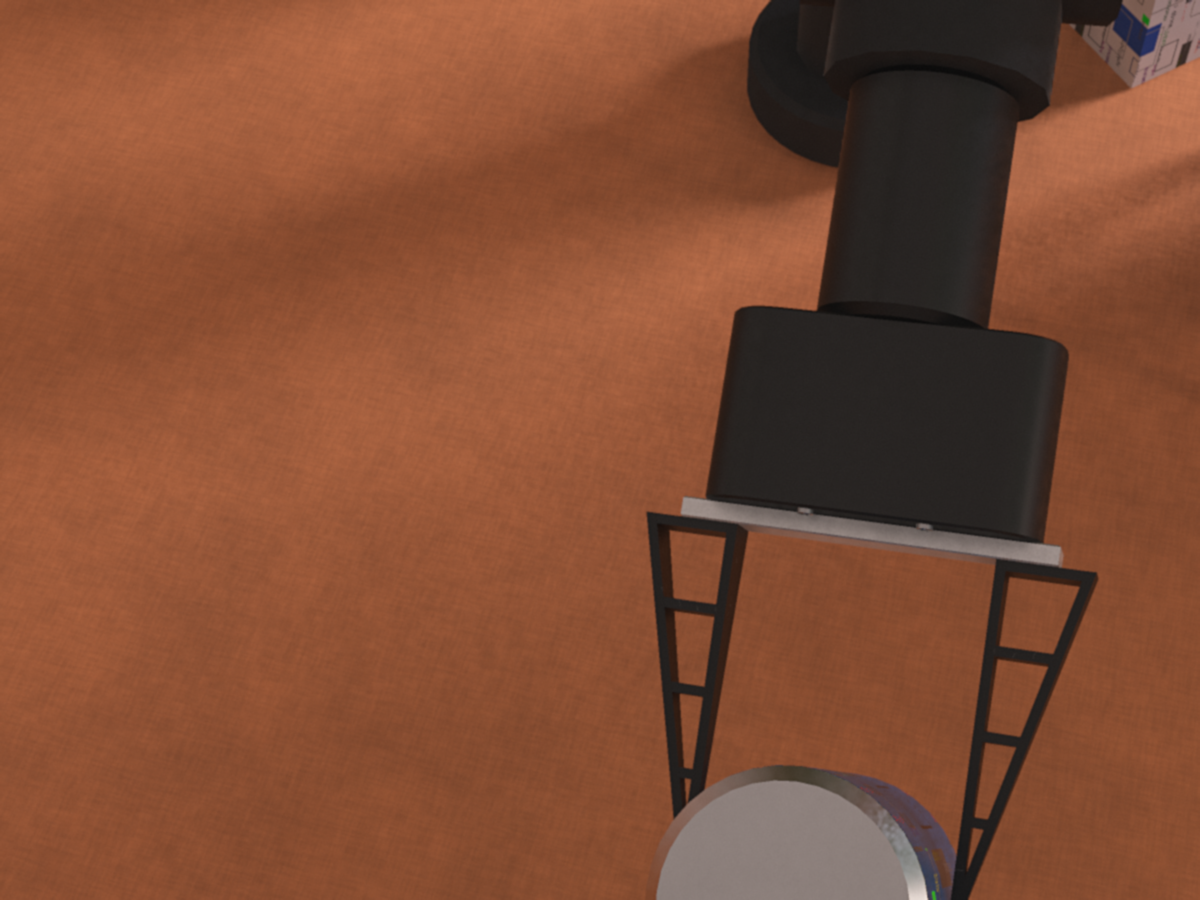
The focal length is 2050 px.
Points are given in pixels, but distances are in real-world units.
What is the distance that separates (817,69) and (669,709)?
1.670 ft

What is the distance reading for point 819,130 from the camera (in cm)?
101.2

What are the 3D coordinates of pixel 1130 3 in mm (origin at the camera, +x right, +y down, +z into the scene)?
(266, -224, 1028)

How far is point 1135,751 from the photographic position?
85.4 cm

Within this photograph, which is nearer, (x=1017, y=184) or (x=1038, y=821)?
(x=1038, y=821)

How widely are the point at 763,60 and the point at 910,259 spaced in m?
0.47

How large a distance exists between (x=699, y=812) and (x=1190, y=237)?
575 millimetres

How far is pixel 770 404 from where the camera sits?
585mm

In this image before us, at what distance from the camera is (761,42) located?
3.399 ft

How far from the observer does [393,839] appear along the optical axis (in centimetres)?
84.0

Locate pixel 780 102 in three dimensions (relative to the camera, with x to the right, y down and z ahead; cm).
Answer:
(9.0, -17.2, 101.8)

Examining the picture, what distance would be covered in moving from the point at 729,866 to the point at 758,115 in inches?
23.12

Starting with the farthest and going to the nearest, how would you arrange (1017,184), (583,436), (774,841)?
(1017,184)
(583,436)
(774,841)

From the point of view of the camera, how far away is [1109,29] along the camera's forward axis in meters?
1.05

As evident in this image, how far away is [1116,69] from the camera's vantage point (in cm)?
106.4

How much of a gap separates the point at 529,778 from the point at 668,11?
17.72 inches

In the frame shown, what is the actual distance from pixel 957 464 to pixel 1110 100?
1.794ft

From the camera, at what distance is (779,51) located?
1.03m

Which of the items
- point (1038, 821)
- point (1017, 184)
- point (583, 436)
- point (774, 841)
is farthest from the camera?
point (1017, 184)

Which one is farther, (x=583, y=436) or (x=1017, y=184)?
(x=1017, y=184)

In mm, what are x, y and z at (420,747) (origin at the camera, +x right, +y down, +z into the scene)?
(-75, 125, 862)

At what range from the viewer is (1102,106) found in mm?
1054

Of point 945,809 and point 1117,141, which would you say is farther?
point 1117,141
